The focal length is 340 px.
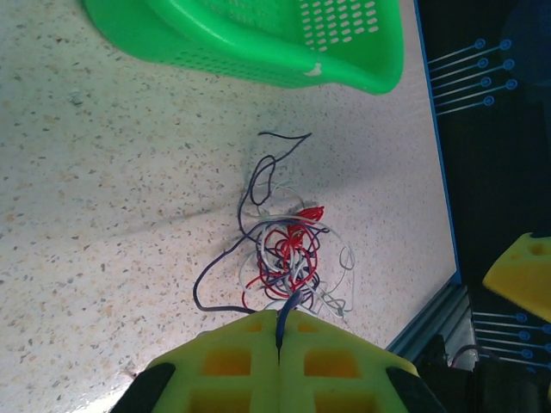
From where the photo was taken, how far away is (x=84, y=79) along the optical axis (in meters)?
0.188

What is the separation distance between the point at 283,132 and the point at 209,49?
0.174 metres

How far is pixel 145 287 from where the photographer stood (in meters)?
0.200

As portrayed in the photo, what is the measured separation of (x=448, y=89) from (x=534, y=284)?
1.991 feet

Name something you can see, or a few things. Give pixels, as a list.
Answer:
- dark strand (284, 308)

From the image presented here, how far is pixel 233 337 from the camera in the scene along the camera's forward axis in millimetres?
74

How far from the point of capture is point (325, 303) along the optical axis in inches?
12.86

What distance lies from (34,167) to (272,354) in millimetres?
163

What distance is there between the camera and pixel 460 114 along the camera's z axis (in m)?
0.671

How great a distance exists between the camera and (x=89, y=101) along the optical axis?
18.8 centimetres

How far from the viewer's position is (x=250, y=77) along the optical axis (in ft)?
0.850

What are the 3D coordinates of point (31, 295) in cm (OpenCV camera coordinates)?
(-11.7, 4.3, 15.9)

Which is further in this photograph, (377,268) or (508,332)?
(508,332)

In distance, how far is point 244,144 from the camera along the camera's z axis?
0.900 feet

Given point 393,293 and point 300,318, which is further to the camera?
point 393,293

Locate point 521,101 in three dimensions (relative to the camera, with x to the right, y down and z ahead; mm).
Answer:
(448, -190, 603)

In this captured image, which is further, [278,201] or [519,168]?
[519,168]

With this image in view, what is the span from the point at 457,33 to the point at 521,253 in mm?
638
